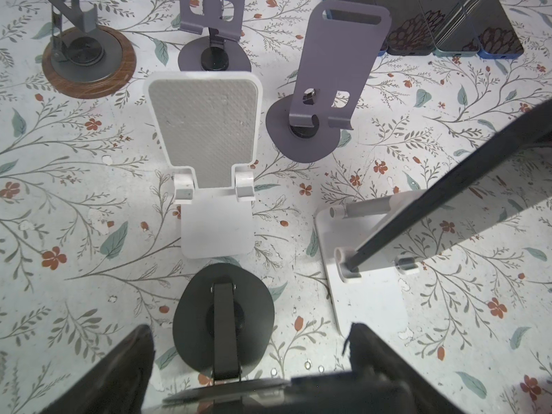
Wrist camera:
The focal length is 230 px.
Query: What distance separates the empty white stand at pixel 204,132 from the camera (cm)?
Result: about 14.5 centimeters
Query: How much more distant than the spot at pixel 101,366 is the phone at pixel 480,171 (cm)?
Result: about 3.3 centimeters
Query: Say whether the spot at pixel 227,82 sits closer to the lens than the spot at pixel 104,191 does.
Result: yes
Query: Does the camera see the spot at pixel 369,283 at a greater distance than the spot at pixel 370,94?
Result: no
Query: Say the depth of the spot at pixel 194,294. [cm]
Result: about 19.4 centimeters
